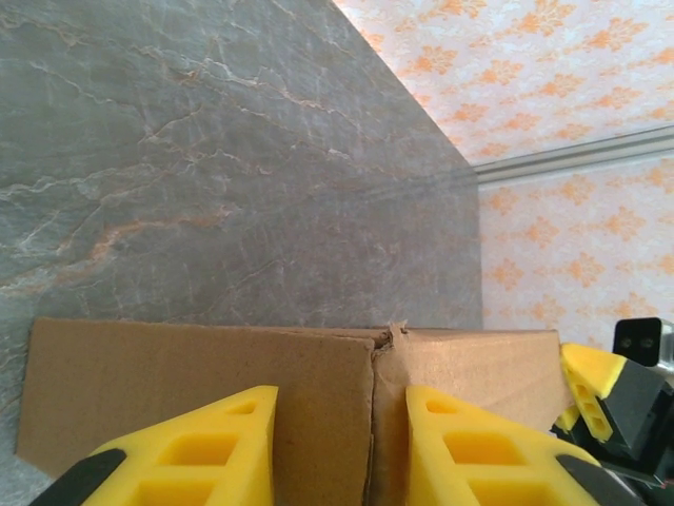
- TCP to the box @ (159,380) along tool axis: 2.0 cm
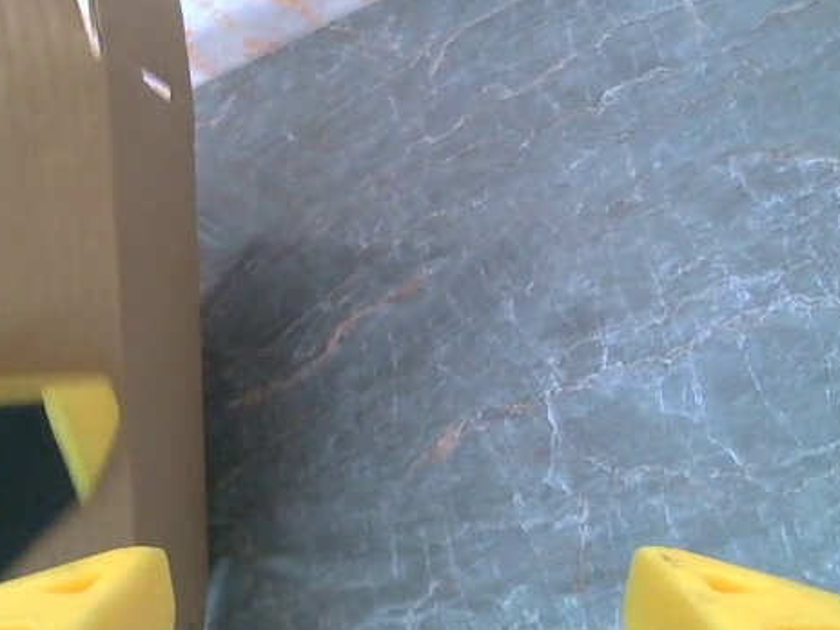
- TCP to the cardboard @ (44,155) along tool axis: 15.4 cm
